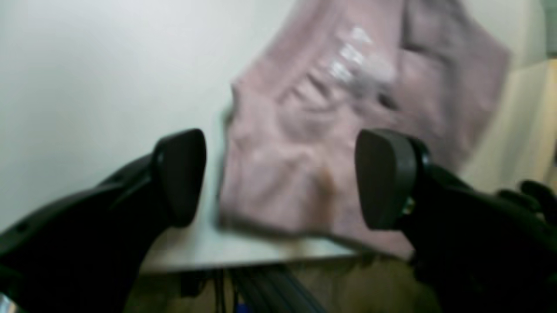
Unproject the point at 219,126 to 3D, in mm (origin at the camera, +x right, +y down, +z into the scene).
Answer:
(-40, -20, 148)

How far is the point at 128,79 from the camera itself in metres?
0.124

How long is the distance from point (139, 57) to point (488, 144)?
37.2cm

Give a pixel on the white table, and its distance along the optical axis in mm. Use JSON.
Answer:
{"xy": [95, 95], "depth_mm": 119}

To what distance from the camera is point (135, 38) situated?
4.93 inches

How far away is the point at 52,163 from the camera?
114 mm

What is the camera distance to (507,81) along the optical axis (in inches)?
11.73

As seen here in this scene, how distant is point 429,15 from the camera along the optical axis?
0.715 feet

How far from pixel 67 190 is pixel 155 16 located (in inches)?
4.03

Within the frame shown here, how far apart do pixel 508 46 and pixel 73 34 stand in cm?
43.2

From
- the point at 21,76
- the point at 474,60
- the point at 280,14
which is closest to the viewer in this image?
the point at 21,76

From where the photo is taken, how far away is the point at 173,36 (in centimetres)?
13.3

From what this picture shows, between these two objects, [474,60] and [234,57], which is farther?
[474,60]

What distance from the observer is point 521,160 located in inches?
13.45

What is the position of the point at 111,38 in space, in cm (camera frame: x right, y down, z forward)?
(-8.9, -6.2, 12.0)

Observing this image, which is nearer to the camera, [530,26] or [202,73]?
[202,73]

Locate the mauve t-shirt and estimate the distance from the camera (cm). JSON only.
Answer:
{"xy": [331, 131], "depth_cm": 17.9}

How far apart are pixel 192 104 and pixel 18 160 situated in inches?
3.31

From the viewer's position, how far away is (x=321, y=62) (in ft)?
0.560
